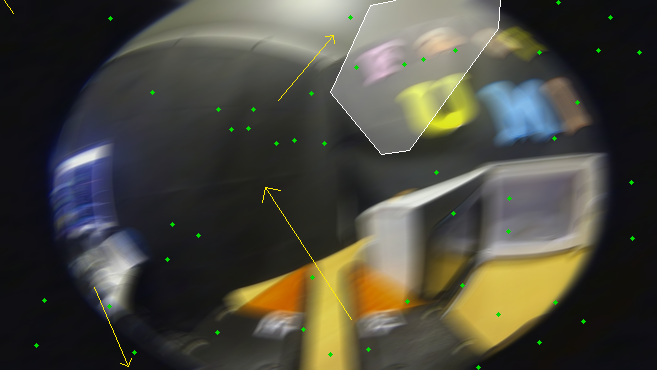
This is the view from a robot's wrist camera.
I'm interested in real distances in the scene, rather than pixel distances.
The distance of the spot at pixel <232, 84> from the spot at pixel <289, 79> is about 34.4 cm.
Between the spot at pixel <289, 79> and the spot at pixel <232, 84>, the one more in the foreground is the spot at pixel <232, 84>.
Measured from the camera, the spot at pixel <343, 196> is 108.0 cm away.
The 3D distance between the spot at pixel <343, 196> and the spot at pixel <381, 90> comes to 74.9 cm.
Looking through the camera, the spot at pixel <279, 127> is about 86.3 cm away.
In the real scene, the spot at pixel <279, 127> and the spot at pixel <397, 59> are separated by 81.3 cm, point to point.
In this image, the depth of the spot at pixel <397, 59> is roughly 78.2 cm.
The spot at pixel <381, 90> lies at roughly 89.7 cm from the camera.
